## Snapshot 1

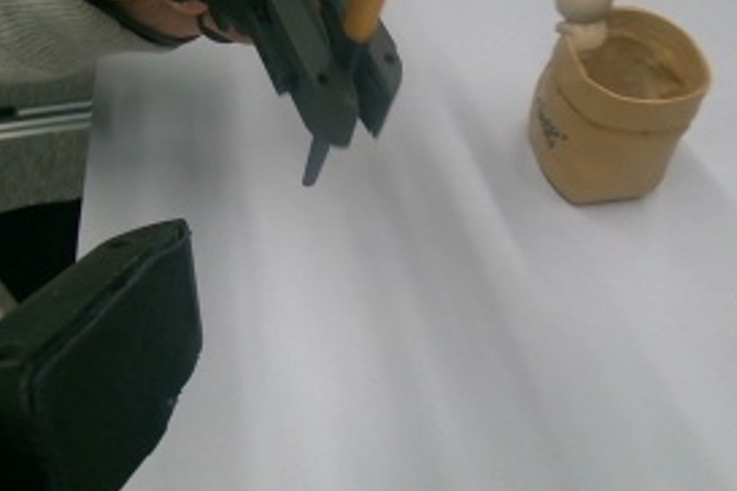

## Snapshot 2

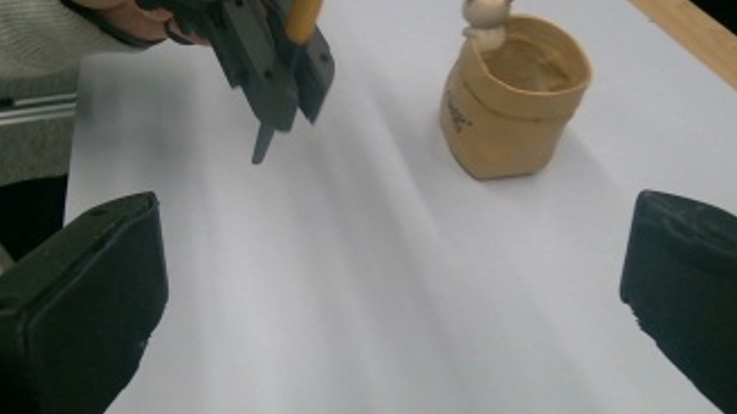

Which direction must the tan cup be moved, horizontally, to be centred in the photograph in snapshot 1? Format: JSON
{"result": "left"}
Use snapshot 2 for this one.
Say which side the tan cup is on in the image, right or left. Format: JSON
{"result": "right"}
